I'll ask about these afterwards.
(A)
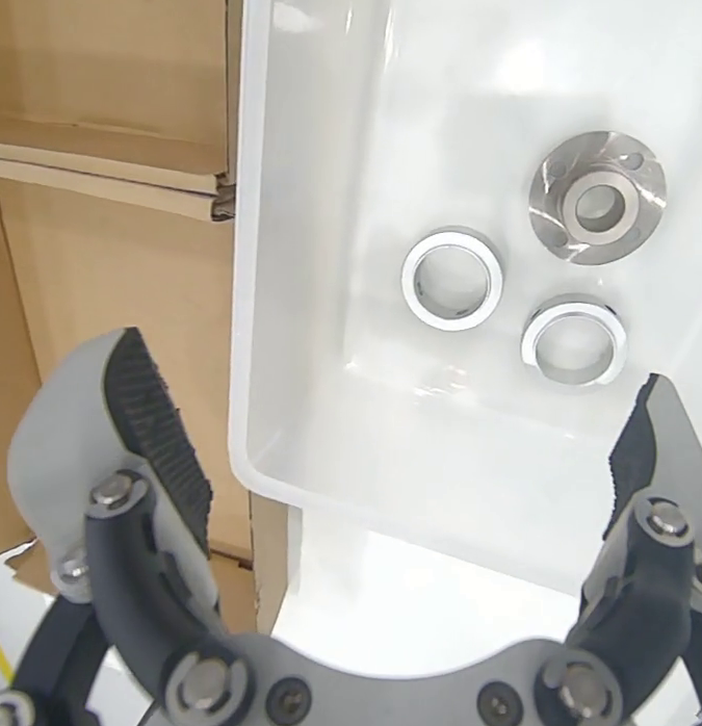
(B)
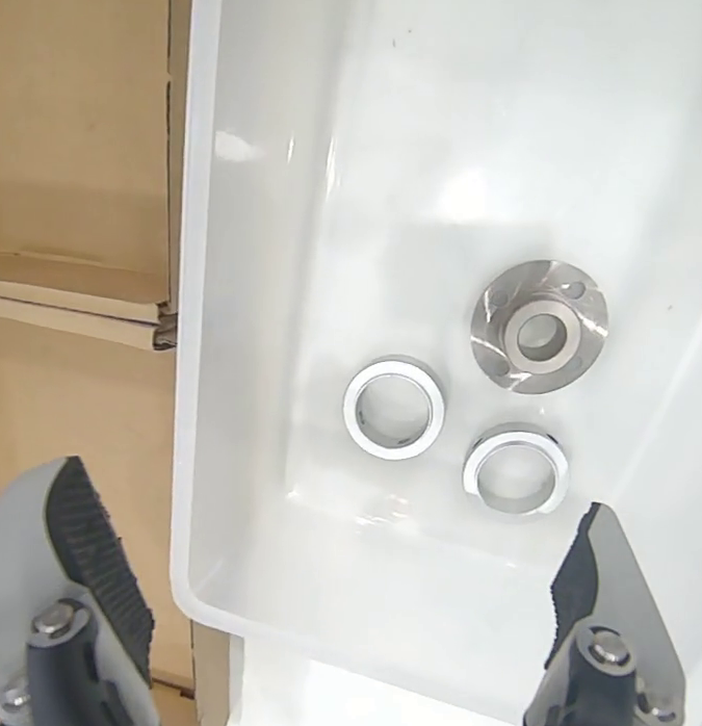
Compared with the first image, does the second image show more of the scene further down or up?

up

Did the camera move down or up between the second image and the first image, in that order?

down

